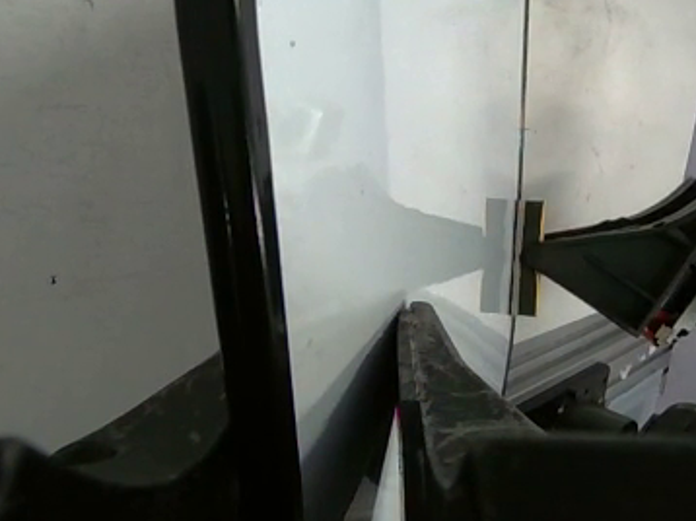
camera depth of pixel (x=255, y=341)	0.081m
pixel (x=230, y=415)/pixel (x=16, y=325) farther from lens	pixel (x=16, y=325)
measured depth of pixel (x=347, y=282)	0.115m
